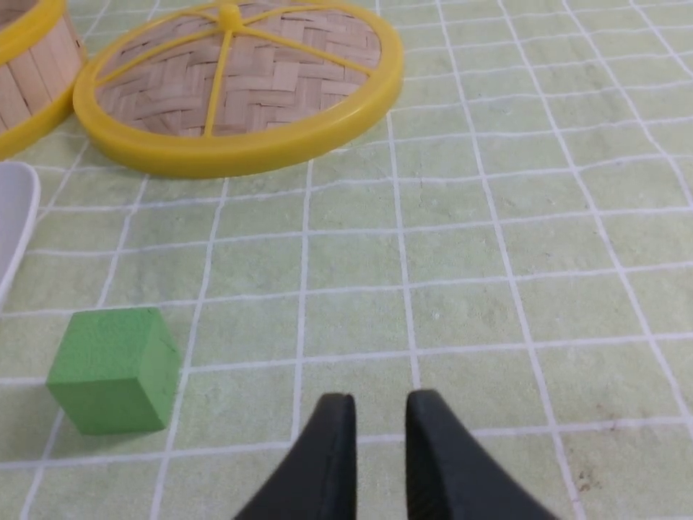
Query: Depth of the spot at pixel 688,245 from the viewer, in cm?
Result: About 30.7cm
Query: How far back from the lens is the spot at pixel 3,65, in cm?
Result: About 40.3cm
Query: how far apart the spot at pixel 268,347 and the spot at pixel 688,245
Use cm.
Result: About 20.0cm
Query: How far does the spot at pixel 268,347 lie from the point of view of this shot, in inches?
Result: About 11.2in
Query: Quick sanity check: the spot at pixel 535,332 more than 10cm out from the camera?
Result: Yes
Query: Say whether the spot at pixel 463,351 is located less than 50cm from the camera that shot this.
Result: Yes
